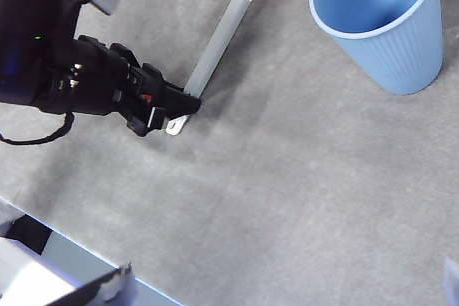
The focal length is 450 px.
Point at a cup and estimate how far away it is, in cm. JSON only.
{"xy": [382, 17], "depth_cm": 36.2}
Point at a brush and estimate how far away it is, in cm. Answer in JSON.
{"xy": [217, 47], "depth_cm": 46.3}
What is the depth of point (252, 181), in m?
0.415
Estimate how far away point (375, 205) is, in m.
0.358
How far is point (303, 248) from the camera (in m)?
0.375
